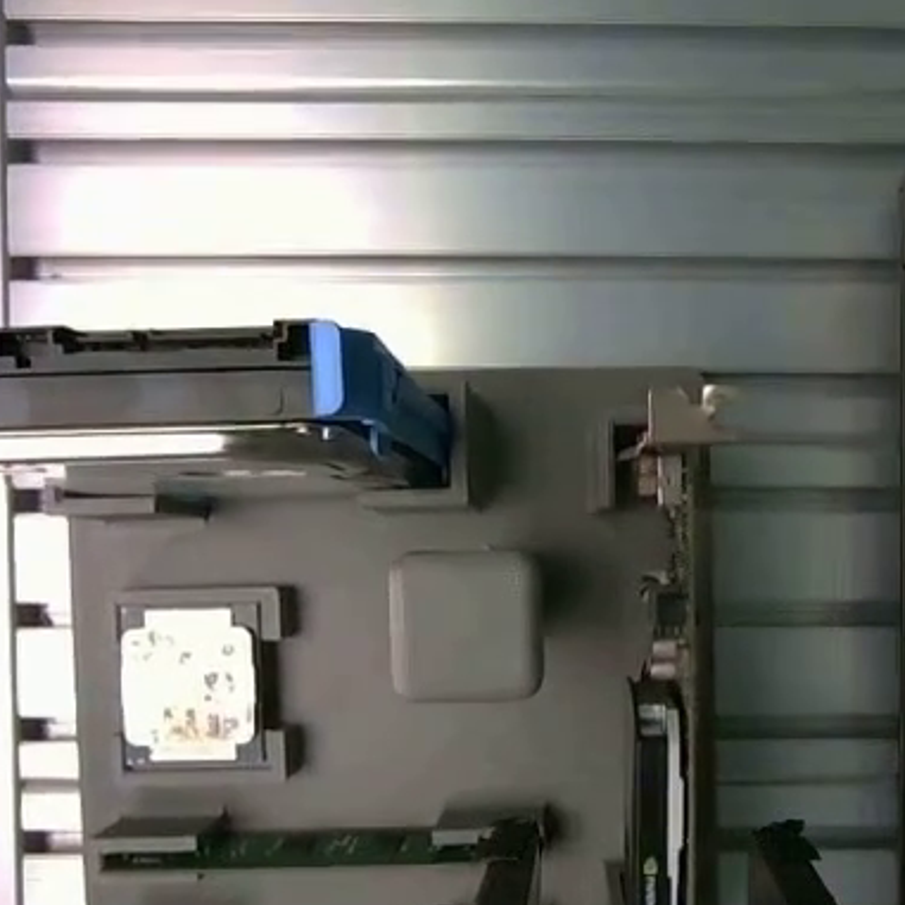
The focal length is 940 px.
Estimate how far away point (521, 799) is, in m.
0.325
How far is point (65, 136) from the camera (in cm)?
32.0
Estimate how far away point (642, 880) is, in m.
0.249
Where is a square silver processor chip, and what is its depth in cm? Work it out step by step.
Location: (193, 661)
Endpoints: (186, 610), (192, 762)
Span in the image = √((192 − 186)² + (762 − 610)²) = 152 px
True span ≈ 5.0 cm
Depth = focal length × true span / span in the image = 940 × 5.0 / 152 = 30.9 cm
